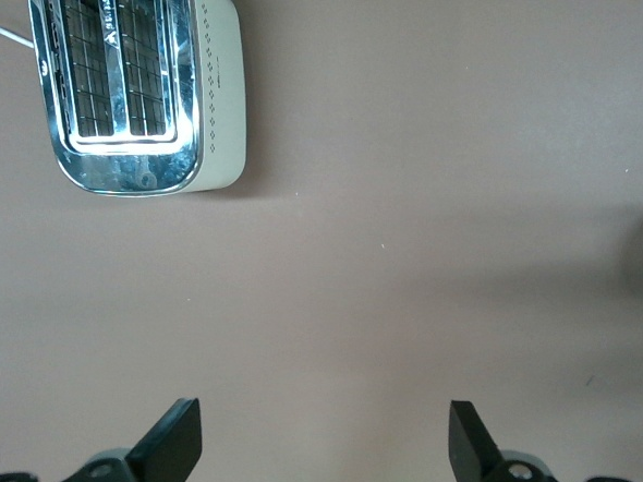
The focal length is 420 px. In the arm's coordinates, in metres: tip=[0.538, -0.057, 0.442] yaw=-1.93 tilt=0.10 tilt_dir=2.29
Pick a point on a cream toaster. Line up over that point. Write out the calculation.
Cream toaster: pixel (135, 92)
Going straight down, the gripper lands at: (358, 256)
Gap right in the picture: about -0.214 m
Gap up in the picture: about 0.193 m
Picture right, in the arm's axes = (cos(yaw), sin(yaw)) = (cos(-1.93), sin(-1.93)) = (-0.352, -0.936)
Picture up, in the arm's axes = (-sin(yaw), cos(yaw)) = (0.936, -0.352)
Move = gap right * picture right + gap up * picture up = -0.214 * (-0.352, -0.936) + 0.193 * (0.936, -0.352) = (0.256, 0.132) m
Goal = tip + move = (0.538, -0.057) + (0.256, 0.132) = (0.794, 0.075) m
Distance to move = sqrt(0.256^2 + 0.132^2) = 0.288 m
Lined up already (within 0.02 m)? 0.288 >= 0.02, so no
